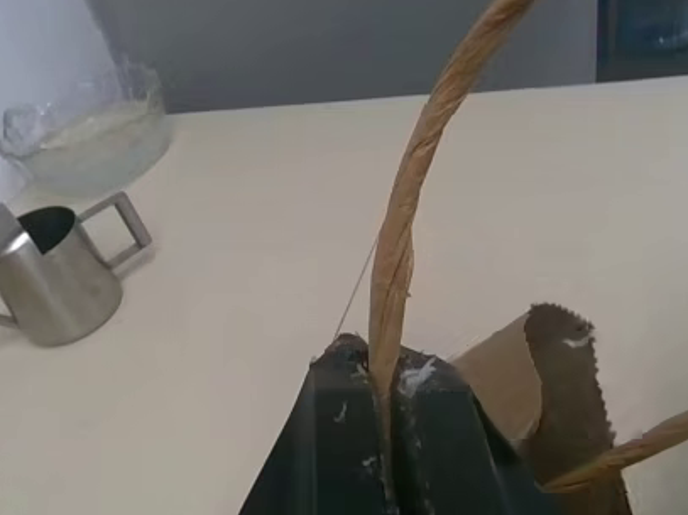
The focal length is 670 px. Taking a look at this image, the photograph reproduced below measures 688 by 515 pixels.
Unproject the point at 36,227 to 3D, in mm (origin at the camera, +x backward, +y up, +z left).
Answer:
(-480, 22, 225)

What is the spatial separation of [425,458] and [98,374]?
1.386 feet

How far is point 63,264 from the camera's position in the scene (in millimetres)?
470

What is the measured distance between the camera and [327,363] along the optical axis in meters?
0.082

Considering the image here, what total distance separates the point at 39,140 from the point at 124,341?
366mm

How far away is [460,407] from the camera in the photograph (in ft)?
0.237

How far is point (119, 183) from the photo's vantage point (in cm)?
67.2

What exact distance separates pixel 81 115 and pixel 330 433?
2.572ft

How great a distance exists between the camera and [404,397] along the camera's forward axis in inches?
2.90

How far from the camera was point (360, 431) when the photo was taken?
6.9cm

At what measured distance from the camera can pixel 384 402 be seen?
0.078m

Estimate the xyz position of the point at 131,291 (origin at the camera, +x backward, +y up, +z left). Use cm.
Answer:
(-51.0, -2.7, 16.5)

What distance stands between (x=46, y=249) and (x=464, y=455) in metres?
0.458

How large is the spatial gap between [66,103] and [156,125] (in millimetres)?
150

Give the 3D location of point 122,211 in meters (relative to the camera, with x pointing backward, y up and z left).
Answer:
(-0.513, 0.035, 0.172)

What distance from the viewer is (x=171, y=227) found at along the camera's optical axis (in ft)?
1.870

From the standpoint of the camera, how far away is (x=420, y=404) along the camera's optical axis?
0.237 ft
